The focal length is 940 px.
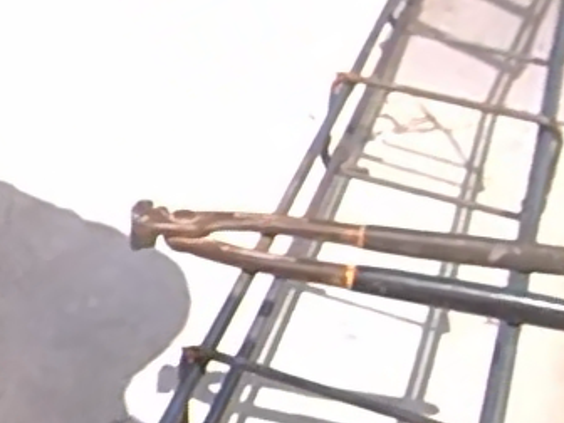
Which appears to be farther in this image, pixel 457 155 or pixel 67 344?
pixel 457 155

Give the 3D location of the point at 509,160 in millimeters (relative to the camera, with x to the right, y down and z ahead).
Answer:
(231, -52, 952)

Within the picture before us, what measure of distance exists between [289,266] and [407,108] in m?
0.611

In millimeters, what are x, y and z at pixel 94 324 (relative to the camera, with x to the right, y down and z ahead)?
(-152, 92, 767)

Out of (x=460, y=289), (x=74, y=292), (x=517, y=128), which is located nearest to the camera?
(x=460, y=289)

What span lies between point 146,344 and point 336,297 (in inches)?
6.75

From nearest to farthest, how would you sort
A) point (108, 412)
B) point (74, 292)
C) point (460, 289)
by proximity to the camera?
1. point (460, 289)
2. point (108, 412)
3. point (74, 292)

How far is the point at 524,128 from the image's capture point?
92.2 centimetres

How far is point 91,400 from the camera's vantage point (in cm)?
71.4

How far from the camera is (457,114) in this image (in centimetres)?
97.2

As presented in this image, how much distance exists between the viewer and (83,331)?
76.1 cm

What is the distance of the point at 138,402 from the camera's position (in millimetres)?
713

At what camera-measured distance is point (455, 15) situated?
3.198 ft

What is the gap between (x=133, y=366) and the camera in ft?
2.418

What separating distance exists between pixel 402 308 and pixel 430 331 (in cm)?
3.3

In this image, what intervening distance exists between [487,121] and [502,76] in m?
0.059

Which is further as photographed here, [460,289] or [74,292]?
[74,292]

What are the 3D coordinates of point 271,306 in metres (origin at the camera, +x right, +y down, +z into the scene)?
(-0.006, 0.051, 0.506)

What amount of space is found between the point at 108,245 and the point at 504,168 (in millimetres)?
408

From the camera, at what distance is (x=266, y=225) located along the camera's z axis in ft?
1.534

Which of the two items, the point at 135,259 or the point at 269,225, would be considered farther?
the point at 135,259

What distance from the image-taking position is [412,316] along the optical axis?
2.590ft

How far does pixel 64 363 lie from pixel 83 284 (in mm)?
88
